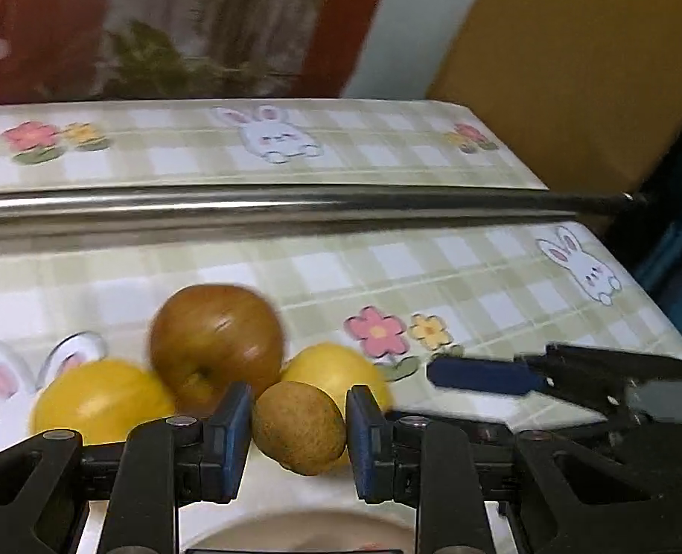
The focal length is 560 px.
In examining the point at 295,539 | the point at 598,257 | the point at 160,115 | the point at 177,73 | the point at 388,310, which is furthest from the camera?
the point at 177,73

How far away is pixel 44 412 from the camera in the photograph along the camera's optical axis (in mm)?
191

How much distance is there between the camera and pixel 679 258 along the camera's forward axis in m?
0.659

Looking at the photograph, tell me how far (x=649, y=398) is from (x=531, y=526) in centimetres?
18.5

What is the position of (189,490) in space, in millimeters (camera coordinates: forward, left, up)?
(98, 28, -41)

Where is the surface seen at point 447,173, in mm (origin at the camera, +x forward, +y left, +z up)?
(539, -106, 102)

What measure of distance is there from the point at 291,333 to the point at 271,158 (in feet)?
0.584

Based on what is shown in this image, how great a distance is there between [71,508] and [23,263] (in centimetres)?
25.1

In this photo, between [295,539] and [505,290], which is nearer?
[295,539]

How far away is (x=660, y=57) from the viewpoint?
56.5 centimetres

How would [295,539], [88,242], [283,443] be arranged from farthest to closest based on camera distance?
[88,242], [295,539], [283,443]

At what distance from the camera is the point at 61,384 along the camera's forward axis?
7.81 inches

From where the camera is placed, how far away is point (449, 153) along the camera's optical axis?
574 mm

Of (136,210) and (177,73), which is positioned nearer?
(136,210)

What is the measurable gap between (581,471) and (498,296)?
35.7 centimetres

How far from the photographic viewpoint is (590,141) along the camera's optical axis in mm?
656

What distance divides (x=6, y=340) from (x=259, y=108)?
33.5 cm

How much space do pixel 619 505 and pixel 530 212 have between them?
49.1 centimetres

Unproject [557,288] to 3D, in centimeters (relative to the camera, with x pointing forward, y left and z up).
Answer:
(47.3, -19.4, -1.1)

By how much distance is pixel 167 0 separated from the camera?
0.571m

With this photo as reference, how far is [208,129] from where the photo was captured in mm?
447

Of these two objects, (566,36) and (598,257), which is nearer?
(598,257)

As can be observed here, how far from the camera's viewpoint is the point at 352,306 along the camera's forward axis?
363 millimetres
